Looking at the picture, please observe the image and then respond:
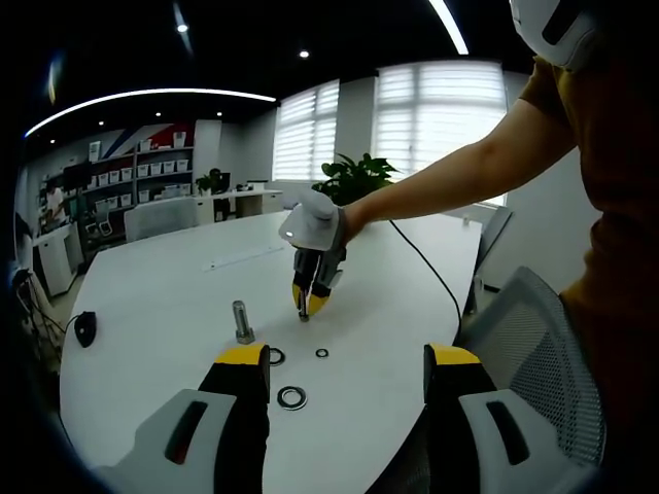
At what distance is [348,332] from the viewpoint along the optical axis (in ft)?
1.122

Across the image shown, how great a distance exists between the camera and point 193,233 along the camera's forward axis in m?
0.844

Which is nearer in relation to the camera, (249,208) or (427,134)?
(427,134)

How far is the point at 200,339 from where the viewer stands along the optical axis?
277mm

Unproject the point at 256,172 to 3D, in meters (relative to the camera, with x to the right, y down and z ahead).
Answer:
(-1.685, -1.633, 3.991)

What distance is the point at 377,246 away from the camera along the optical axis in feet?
2.662

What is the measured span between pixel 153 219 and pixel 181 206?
23.6 cm

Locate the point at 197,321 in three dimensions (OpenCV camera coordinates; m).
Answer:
(-0.255, 0.123, 0.315)

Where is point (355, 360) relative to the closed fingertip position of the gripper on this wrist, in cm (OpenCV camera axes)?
(1.9, 9.5, 16.7)

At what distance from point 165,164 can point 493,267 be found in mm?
5204

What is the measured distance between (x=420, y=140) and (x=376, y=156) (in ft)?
1.927

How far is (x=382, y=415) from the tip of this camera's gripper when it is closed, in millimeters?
159

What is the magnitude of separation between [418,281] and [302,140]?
3.299m

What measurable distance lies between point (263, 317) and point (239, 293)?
0.105 m

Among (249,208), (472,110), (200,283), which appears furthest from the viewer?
(249,208)

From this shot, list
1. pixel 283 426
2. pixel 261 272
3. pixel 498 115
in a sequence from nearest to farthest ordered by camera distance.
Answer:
1. pixel 283 426
2. pixel 261 272
3. pixel 498 115

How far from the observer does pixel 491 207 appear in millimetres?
1703

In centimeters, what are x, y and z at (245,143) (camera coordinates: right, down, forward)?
(-210.2, -243.4, 409.7)

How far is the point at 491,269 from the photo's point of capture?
5.814ft

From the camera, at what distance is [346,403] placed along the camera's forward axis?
0.695 ft

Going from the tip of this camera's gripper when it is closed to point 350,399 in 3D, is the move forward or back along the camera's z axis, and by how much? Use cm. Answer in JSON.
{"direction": "forward", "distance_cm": 10.3}

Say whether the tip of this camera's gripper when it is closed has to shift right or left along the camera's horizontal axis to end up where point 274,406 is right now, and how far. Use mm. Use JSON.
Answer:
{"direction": "left", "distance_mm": 79}

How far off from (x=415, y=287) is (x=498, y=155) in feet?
1.203

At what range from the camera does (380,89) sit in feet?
6.983

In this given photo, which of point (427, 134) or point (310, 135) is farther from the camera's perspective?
point (310, 135)

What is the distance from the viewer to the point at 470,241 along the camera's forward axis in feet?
3.356

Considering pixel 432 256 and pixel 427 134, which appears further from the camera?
pixel 427 134
